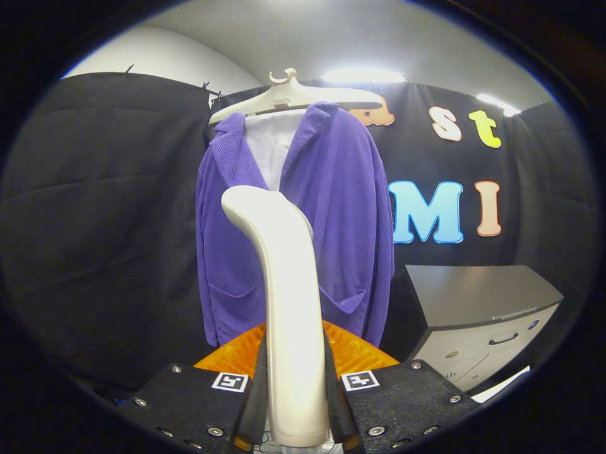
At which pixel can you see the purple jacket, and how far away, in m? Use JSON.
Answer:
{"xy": [338, 208], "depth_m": 0.319}

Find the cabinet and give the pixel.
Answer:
[483,315]

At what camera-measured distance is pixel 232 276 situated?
357 millimetres

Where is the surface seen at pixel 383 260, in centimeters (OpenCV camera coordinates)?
(13.8, 6.5, 33.1)

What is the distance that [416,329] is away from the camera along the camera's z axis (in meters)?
0.313

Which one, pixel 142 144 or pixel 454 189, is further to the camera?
pixel 454 189

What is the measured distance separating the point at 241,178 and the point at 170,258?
71.3cm

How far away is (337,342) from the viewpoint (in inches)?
3.93

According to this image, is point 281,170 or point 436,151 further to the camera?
point 436,151

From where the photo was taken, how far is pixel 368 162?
312 mm

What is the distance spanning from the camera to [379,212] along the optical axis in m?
0.323

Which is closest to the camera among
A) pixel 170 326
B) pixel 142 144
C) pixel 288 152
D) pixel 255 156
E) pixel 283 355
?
pixel 283 355

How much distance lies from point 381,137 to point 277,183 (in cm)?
73.0

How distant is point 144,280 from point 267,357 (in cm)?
87.9

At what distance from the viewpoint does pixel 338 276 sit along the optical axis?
322 millimetres

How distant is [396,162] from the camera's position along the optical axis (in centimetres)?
81.1

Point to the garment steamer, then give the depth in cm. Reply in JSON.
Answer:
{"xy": [290, 315], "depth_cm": 9.8}

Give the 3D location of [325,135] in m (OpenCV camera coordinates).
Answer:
(0.038, -0.171, 0.307)

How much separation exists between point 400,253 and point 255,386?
2.929 ft

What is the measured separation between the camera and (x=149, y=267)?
0.686 metres
